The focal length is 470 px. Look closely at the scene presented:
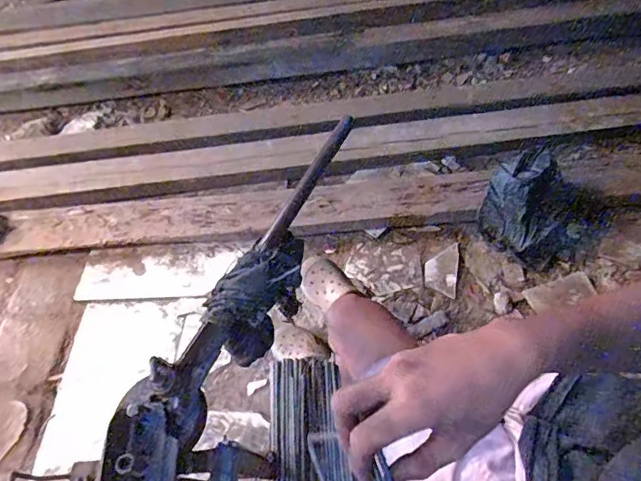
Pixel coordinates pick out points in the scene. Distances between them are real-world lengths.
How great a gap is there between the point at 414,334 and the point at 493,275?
0.987ft

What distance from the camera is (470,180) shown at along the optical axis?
1.429m

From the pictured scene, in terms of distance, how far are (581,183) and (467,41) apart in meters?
0.736

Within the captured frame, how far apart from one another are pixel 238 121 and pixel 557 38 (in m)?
1.244

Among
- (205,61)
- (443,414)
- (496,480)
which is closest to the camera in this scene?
(443,414)

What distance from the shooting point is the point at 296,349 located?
121.2 centimetres

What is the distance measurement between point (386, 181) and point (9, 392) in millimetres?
1239

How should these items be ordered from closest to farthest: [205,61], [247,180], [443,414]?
[443,414]
[247,180]
[205,61]

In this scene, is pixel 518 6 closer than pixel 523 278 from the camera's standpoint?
No

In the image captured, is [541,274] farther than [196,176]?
No

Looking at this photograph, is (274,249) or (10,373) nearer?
(274,249)

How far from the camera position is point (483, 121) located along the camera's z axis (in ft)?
5.124

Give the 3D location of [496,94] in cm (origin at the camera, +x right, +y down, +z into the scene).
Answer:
(64.4, -53.6, 167.3)

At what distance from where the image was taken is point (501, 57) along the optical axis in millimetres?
1882

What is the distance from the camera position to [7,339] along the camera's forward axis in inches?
56.03

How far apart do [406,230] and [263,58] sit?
0.910 metres

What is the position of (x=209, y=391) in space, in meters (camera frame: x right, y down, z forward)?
(-0.282, 0.388, 1.219)

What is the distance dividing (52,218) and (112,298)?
0.361 meters

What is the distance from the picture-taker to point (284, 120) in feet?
6.048

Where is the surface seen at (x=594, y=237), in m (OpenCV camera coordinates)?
(0.827, -0.008, 1.357)

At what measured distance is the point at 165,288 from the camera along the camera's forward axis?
1.441m

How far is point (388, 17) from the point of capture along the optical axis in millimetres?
1837

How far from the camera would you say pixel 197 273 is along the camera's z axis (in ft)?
4.739
